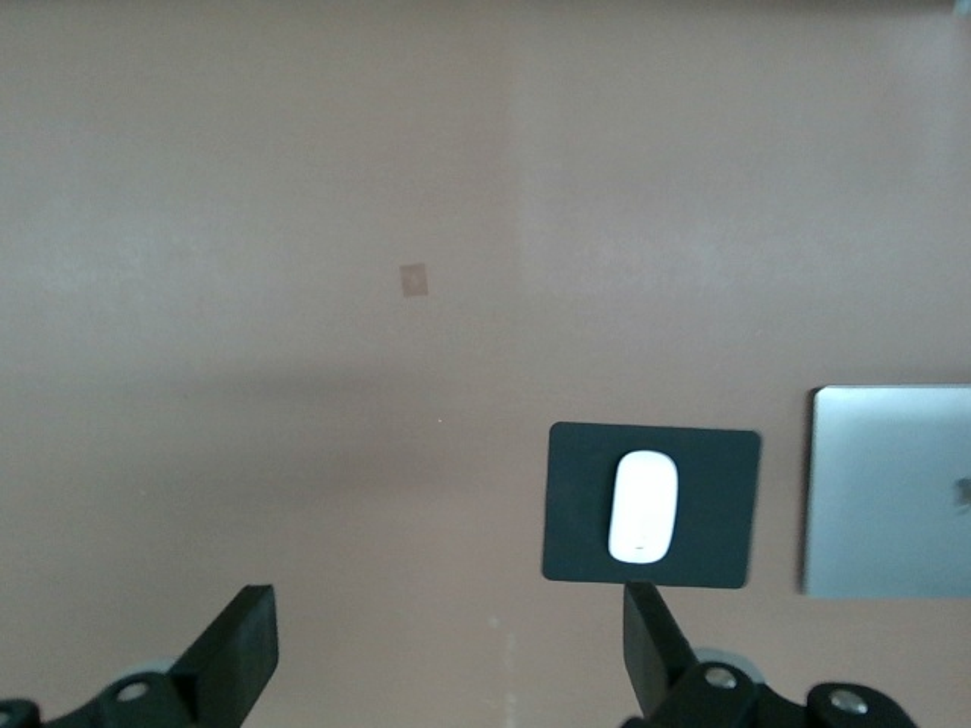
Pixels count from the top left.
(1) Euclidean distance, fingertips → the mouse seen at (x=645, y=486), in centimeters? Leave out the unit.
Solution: 43.1
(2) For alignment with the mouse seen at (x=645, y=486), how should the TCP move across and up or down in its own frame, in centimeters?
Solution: 15.8 right, then 8.3 down
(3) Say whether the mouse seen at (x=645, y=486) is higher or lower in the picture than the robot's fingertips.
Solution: higher
